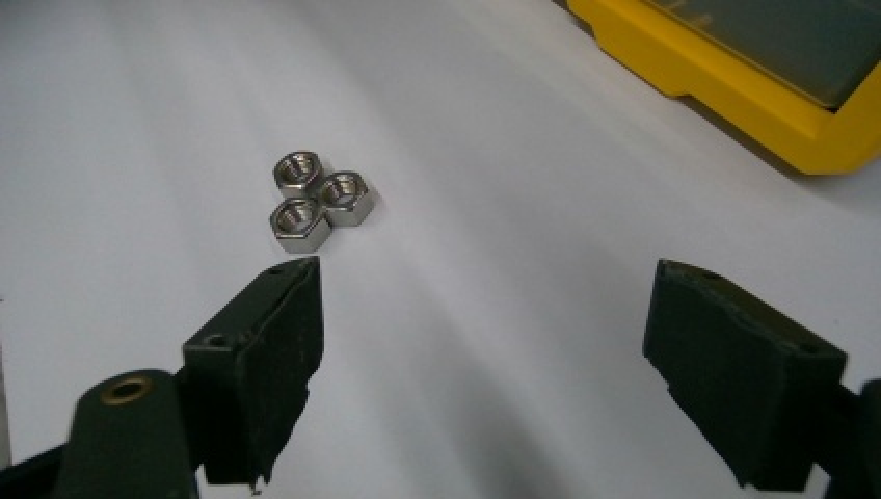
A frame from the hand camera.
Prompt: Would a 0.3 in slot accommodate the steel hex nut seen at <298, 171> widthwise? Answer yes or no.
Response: no

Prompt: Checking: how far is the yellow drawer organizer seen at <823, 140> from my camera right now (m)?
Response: The yellow drawer organizer seen at <823, 140> sits about 0.164 m away.

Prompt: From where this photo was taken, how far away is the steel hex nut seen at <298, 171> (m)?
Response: It's roughly 0.204 m from the lens.

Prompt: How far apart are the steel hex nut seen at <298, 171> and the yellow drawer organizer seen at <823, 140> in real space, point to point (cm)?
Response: About 20.8 cm apart.

